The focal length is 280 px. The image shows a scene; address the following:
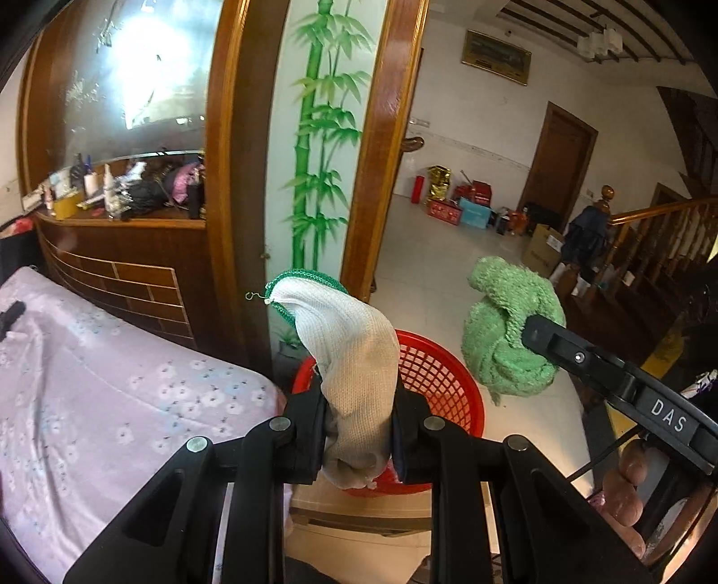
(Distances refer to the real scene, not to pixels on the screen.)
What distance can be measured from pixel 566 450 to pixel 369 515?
1.400 metres

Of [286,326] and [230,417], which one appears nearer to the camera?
[230,417]

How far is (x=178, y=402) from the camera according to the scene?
251mm

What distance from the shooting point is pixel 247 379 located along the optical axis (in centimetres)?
30.2

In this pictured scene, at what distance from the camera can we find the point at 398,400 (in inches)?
3.38

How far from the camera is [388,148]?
12.29 inches

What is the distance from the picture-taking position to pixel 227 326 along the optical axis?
571 mm

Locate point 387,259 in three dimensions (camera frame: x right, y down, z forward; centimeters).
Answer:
(24.7, -31.8, 221.7)

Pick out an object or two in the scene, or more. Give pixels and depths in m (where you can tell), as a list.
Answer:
- bamboo panel [313,157]: 0.466 m
- towel [506,328]: 0.142 m
- cluttered shelf [126,192]
- red mesh basket [441,386]
- lilac flowered cloth [112,395]
- green cuff [317,277]

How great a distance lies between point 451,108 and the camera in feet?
9.550

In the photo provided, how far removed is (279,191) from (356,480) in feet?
1.772

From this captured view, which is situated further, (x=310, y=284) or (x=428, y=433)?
(x=310, y=284)

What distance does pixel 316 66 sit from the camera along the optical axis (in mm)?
355

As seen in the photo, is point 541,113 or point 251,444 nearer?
point 251,444

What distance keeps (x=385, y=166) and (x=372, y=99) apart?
0.309ft

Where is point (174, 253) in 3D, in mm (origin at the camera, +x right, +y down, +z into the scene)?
(-366, -91, 461)

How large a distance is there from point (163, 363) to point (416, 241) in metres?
2.546

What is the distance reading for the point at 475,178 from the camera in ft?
11.073
